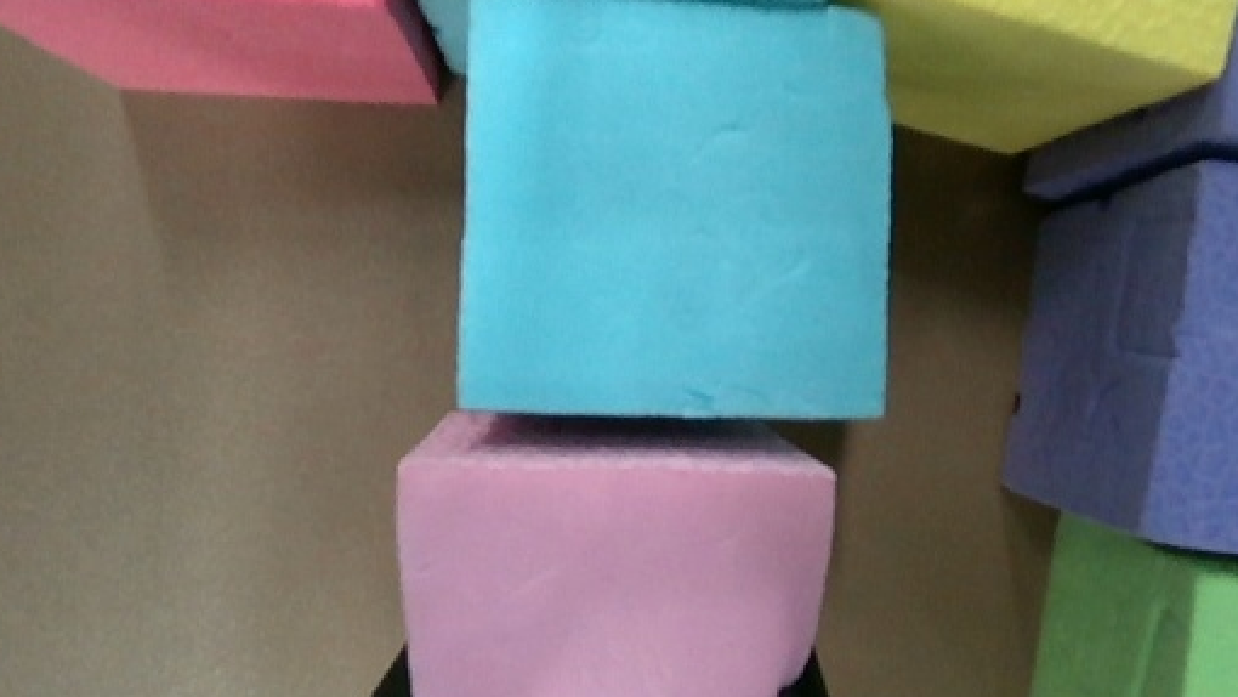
What width must the gripper clear to close on the blue block @ column 676, row 246?
[A] 0.035m
[B] 0.013m
[C] 0.021m
[D] 0.058m
[D] 0.058m

How far does the camera sit from the blue block @ column 676, row 246?
[A] 0.253m
[B] 0.130m
[C] 0.034m
[D] 0.067m
[B] 0.130m

What's the depth to the lilac block @ column 1231, row 384?
[A] 0.140m
[B] 0.098m
[C] 0.201m
[D] 0.289m
[A] 0.140m

